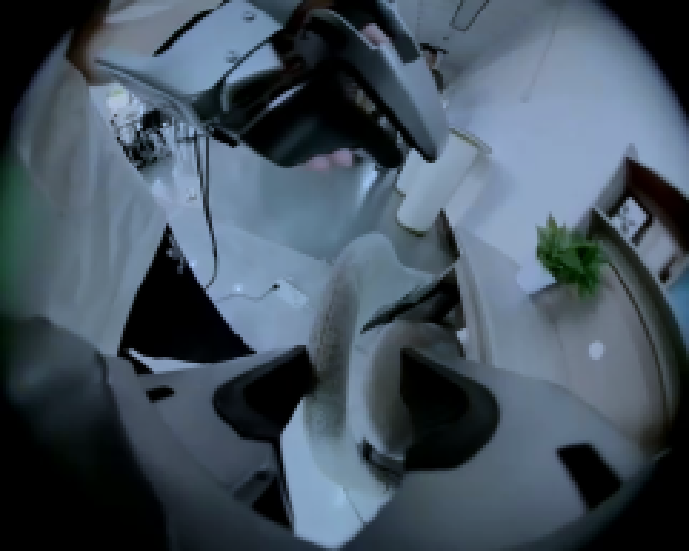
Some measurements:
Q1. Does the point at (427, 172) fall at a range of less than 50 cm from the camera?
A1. No

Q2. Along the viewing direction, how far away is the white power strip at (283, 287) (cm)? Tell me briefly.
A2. It's 90.6 cm away.

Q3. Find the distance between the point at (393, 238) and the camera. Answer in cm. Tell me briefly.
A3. 107.2 cm from the camera.

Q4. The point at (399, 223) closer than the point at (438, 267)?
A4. No

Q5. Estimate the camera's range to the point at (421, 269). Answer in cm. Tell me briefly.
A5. Maybe 94.8 cm.

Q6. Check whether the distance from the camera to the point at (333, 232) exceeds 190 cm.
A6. No

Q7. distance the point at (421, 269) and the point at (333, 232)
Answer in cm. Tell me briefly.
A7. roughly 58.1 cm

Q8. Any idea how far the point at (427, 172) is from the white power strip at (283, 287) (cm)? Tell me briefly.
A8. I'd say 114.9 cm.

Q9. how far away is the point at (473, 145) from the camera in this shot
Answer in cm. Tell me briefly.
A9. 64.6 cm, roughly.

